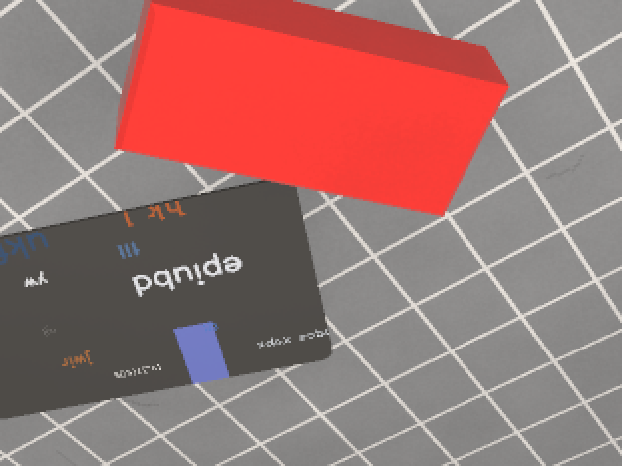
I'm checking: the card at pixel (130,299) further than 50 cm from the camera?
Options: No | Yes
No
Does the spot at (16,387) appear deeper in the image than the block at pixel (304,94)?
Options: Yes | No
Yes
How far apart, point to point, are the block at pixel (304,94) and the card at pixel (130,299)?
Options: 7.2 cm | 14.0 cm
7.2 cm
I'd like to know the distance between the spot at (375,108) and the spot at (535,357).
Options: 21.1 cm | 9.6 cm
9.6 cm
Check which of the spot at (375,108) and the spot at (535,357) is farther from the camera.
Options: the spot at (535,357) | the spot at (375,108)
the spot at (535,357)
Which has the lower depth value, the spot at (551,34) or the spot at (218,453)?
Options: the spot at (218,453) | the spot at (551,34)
the spot at (551,34)
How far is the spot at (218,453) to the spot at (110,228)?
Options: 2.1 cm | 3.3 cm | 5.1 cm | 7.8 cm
7.8 cm
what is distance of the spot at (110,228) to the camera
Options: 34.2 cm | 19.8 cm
19.8 cm
